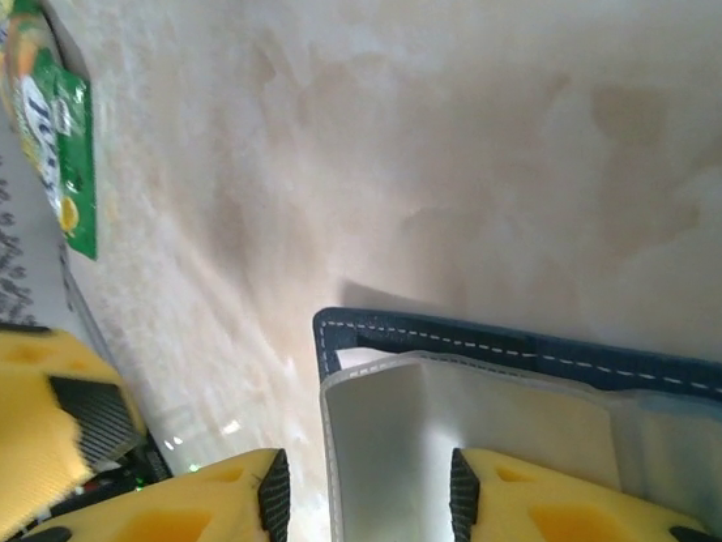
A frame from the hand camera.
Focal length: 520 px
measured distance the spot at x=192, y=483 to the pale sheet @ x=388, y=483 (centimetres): 4.8
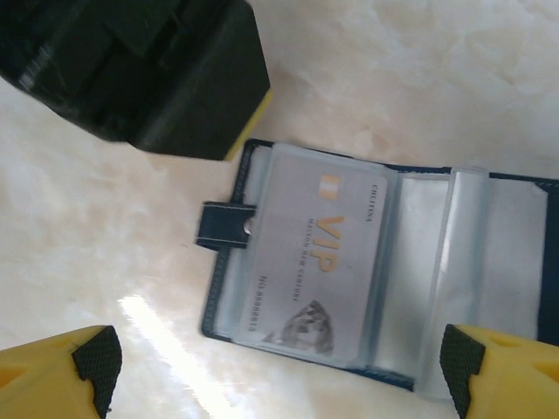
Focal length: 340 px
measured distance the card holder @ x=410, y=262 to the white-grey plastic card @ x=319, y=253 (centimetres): 4.5
